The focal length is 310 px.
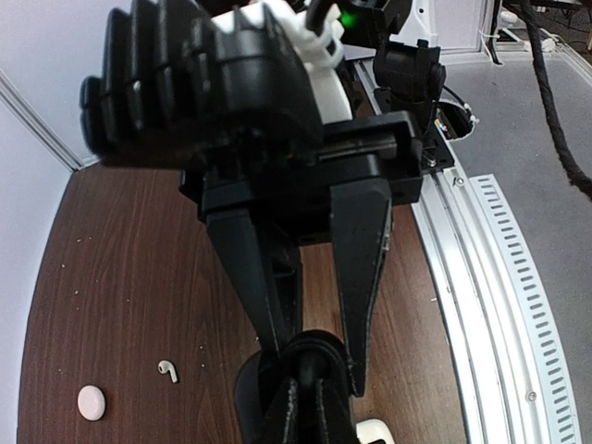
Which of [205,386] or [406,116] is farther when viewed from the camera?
[205,386]

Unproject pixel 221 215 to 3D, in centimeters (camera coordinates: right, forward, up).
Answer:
(-3.1, 11.3, 0.6)

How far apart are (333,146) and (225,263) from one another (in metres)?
0.059

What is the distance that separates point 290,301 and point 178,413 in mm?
284

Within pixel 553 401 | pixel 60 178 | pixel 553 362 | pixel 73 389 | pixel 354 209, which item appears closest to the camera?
pixel 354 209

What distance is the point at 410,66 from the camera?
0.316 m

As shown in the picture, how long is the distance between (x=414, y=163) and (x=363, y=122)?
0.026 meters

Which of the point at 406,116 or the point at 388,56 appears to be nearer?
the point at 406,116

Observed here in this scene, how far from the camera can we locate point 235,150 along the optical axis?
61 millimetres

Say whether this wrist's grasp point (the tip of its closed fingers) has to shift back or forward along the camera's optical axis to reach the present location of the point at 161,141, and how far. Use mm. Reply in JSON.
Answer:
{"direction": "back", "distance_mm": 51}

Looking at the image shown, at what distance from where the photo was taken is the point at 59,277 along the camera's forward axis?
45.5 cm

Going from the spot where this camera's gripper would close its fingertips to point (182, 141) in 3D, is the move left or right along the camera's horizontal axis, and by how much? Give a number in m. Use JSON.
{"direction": "left", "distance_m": 0.020}

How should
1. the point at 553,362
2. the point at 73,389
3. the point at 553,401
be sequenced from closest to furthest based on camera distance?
1. the point at 553,401
2. the point at 553,362
3. the point at 73,389

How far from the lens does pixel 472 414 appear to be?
0.241m

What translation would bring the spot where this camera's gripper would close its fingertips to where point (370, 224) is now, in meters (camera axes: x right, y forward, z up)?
(0.021, 0.008, 0.055)

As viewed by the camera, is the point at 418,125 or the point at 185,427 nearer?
the point at 185,427

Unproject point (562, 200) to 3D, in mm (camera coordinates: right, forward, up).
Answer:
(352, 321, 42)

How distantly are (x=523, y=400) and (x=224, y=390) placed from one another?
321 mm

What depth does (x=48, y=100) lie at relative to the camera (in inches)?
19.65

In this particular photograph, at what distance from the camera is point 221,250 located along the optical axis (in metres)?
0.113

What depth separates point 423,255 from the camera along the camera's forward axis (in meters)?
0.339

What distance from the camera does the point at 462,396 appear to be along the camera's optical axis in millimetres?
255

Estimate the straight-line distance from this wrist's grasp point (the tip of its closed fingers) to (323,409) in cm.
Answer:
2.1

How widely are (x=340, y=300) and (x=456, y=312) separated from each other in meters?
0.257

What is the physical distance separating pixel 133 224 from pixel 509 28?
0.952 m

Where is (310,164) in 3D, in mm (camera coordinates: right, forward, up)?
(2, 109, 24)

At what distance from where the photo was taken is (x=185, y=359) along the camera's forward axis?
0.337 metres
